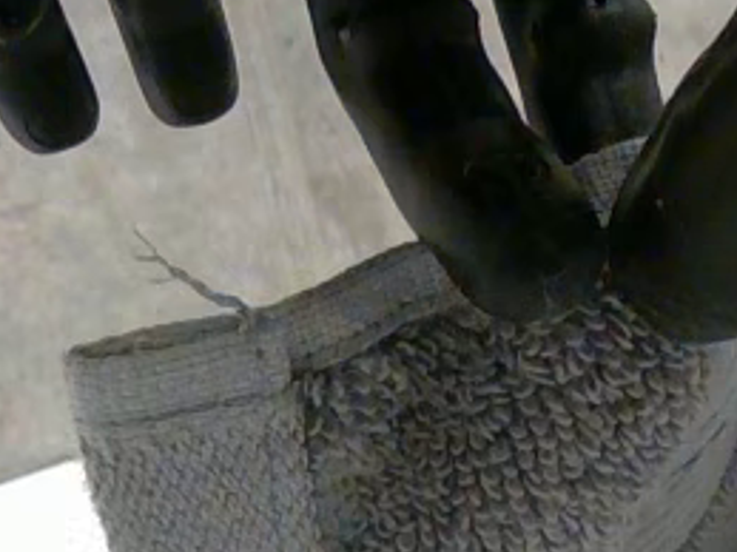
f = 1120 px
Prompt: Say whether the spot at [248, 220] is located less than 40 cm from the camera that shot this.
Response: No.

Prompt: Depth to the spot at [214, 180], please.
Response: 69.1 cm.

Prompt: How far do you reckon the spot at [1, 155] is from the spot at [123, 322]?
Response: 11.0 cm.

Prompt: Along the viewing direction, how far away is the spot at [123, 322]?
Response: 67.6 cm.

Prompt: From where this photo was taken, how far away is the spot at [362, 206]?
Response: 72.8 cm.

